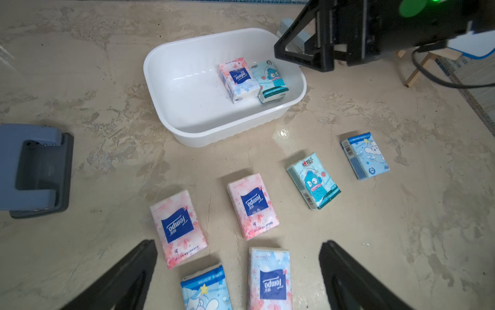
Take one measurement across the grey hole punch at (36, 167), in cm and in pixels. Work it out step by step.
True size ≈ 10.5 cm
Endpoints: (36, 125), (36, 215)
Size in the image = 215 − 125 = 90 px
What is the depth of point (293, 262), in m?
0.248
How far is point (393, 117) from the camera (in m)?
0.385
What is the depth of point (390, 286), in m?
0.258
